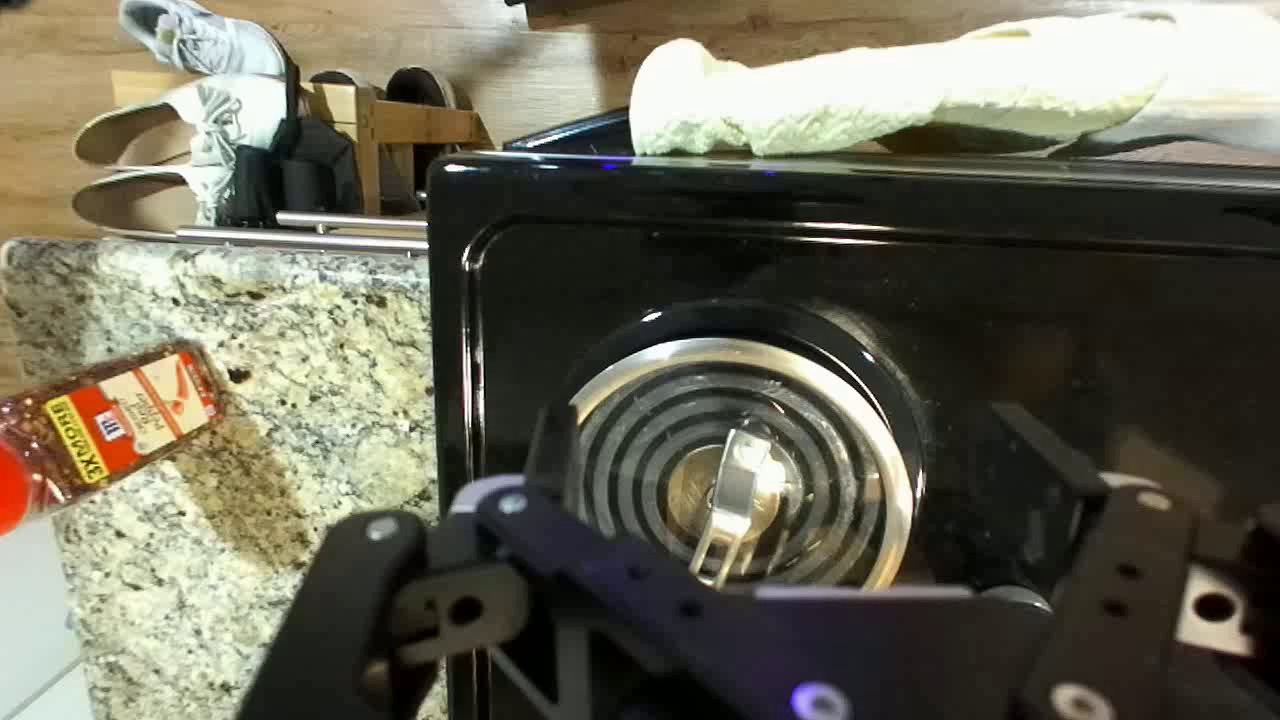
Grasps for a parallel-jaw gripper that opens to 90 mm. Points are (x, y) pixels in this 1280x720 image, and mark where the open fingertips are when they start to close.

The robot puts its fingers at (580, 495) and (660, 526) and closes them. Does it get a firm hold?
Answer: No

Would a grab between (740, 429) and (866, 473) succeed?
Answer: No

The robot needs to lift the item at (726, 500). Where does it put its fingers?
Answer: [[690, 466], [772, 498]]

